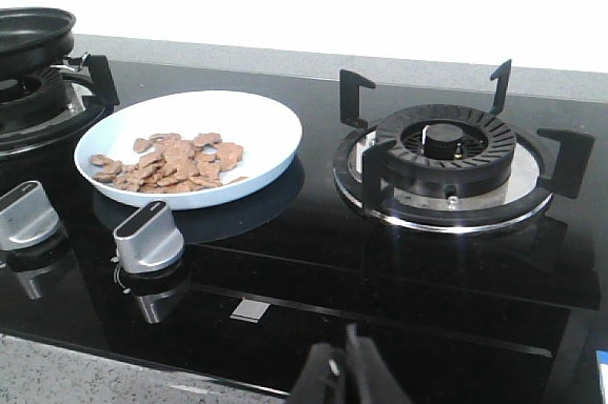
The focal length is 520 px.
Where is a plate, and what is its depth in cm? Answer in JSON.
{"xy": [249, 120], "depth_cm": 49.1}
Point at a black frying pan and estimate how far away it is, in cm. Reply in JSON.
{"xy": [40, 25], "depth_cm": 53.2}
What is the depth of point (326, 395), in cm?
8.8
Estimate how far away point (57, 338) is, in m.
0.298
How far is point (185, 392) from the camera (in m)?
0.272
